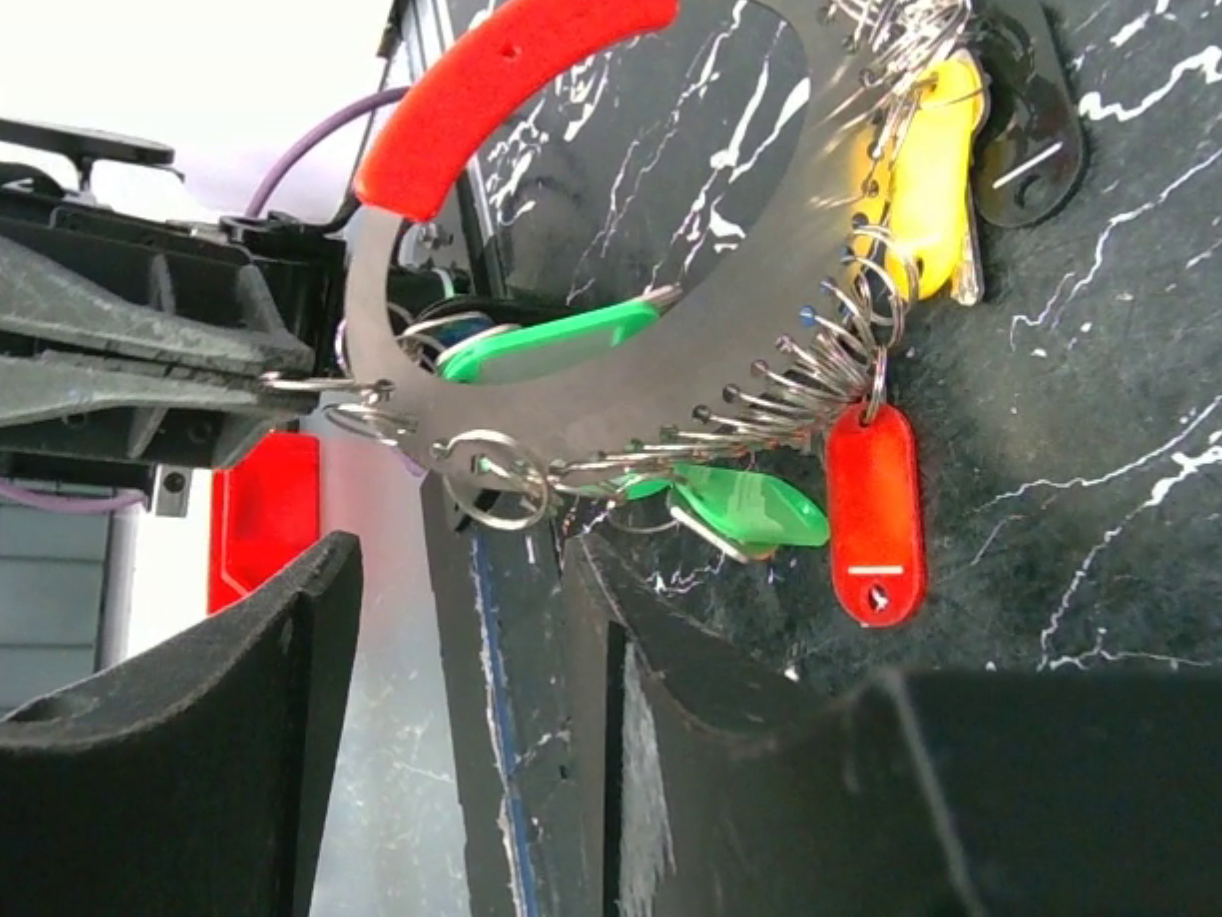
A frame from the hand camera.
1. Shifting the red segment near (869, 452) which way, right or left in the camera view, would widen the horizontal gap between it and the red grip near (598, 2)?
right
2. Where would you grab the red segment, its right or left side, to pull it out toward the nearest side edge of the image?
right
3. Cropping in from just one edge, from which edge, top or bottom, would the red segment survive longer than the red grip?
top
